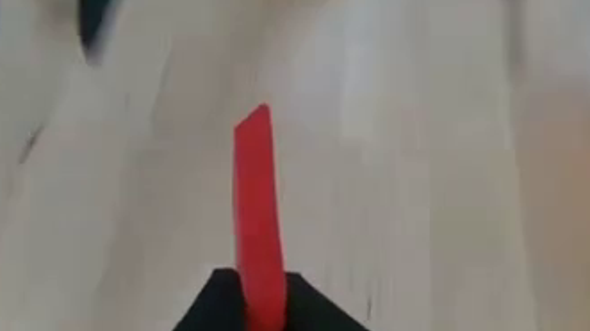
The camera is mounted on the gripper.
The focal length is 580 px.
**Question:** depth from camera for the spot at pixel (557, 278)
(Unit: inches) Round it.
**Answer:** Around 11 in.

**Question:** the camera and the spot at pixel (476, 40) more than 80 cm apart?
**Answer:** No

